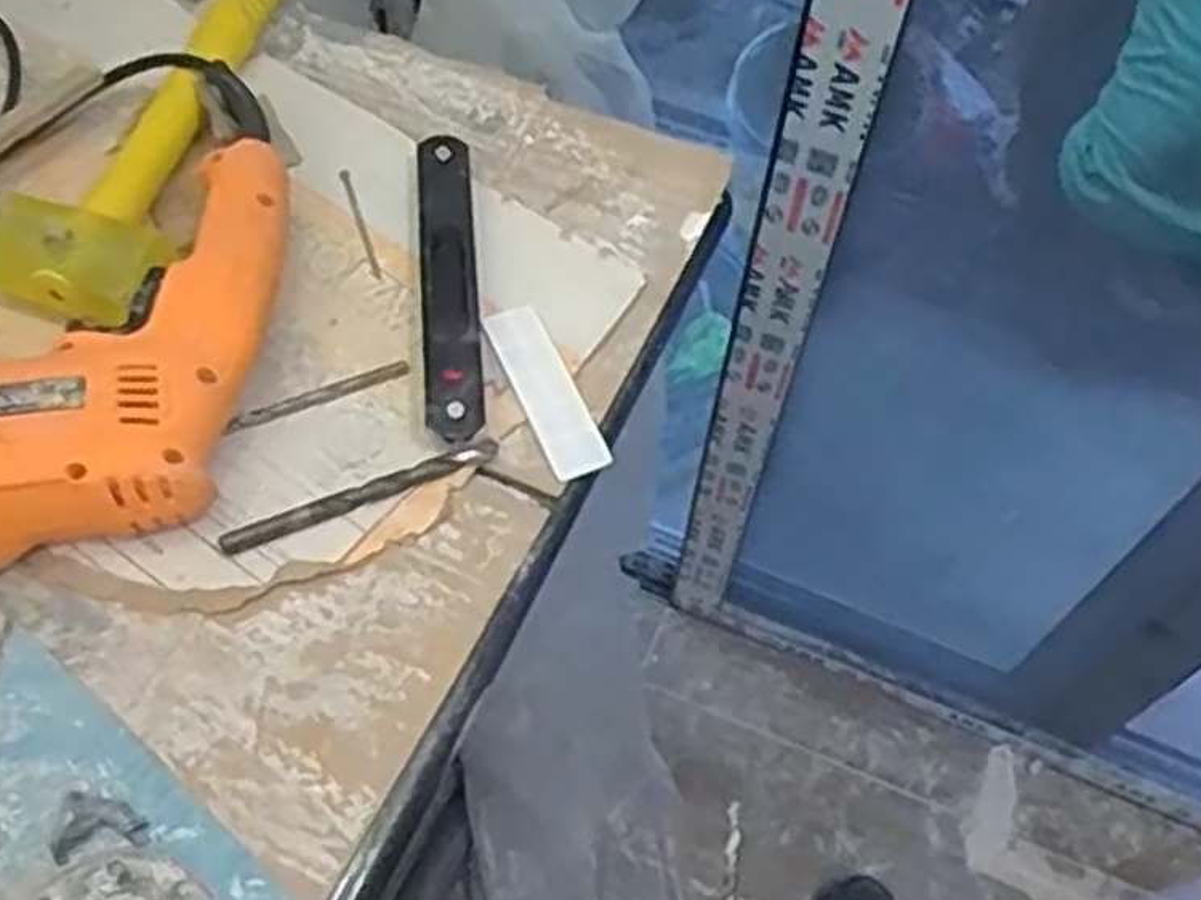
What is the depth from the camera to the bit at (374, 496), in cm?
52.9
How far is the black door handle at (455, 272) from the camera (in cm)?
58.0
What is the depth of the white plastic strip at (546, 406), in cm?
56.4
